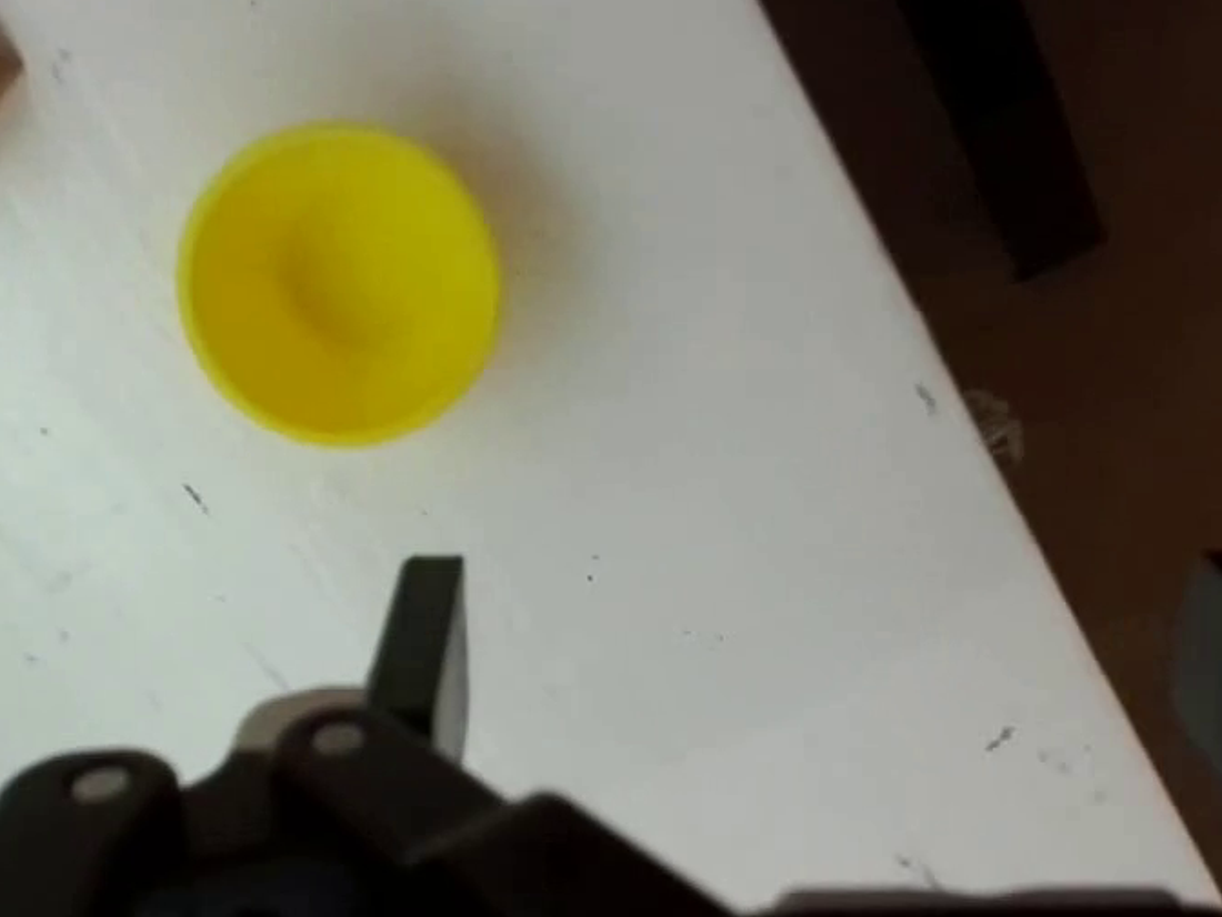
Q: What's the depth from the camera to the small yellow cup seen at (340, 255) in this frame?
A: 266 mm
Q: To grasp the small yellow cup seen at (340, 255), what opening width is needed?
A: 59 mm
